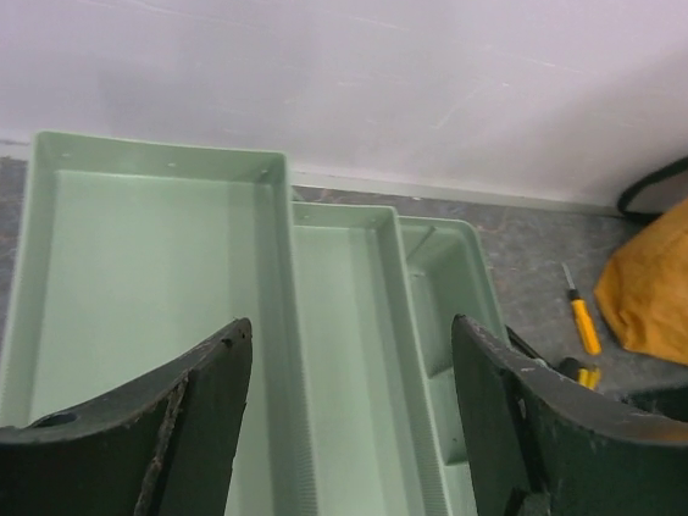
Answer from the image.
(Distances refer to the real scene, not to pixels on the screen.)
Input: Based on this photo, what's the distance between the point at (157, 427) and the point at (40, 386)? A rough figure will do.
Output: about 26 centimeters
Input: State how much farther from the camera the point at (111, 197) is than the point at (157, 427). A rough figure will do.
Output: about 27 centimeters
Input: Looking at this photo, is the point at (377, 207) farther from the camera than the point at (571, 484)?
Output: yep
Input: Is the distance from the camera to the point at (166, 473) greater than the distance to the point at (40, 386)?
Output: nope
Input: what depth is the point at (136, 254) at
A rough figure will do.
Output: about 34 centimeters
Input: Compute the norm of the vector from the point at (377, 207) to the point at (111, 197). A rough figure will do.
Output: about 23 centimeters
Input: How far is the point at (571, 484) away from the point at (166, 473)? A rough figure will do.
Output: about 7 centimeters
